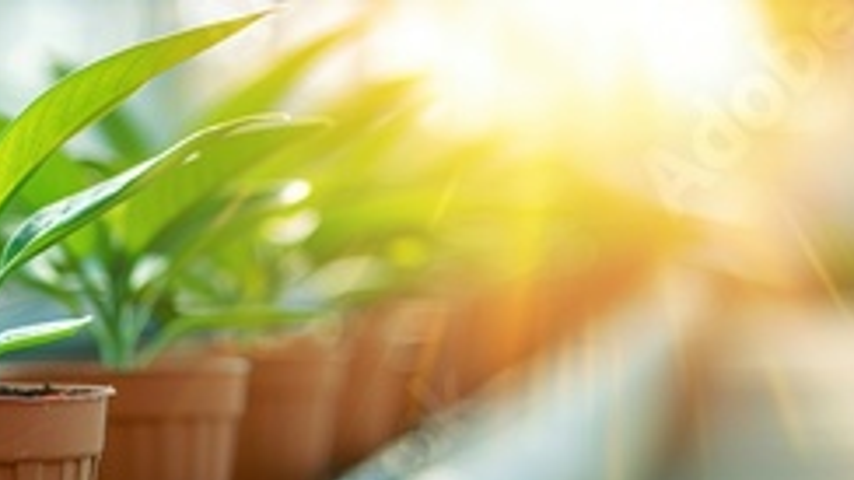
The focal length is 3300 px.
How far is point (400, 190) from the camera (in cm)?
169.9
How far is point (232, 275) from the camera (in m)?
1.569
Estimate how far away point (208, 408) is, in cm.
130.8
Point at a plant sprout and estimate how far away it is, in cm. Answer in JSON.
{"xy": [134, 229], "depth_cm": 130.1}
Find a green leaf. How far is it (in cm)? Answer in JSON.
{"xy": [124, 187], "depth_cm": 97.7}
